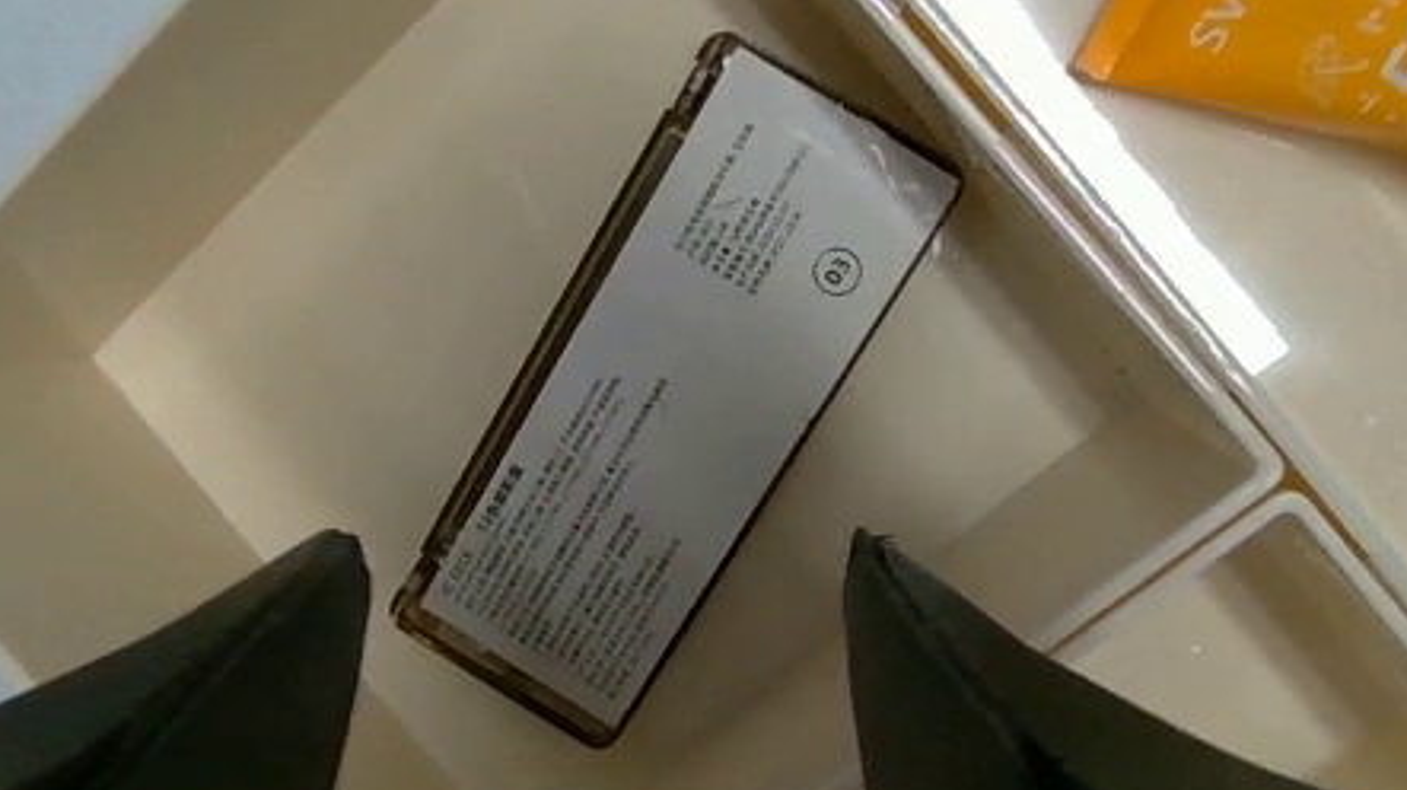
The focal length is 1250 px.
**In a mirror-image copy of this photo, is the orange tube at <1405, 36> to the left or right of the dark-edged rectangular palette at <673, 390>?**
Left.

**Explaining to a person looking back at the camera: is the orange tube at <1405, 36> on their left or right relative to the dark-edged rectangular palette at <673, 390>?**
Left.

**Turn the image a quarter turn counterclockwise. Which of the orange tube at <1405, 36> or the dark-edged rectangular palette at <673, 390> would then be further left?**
The orange tube.

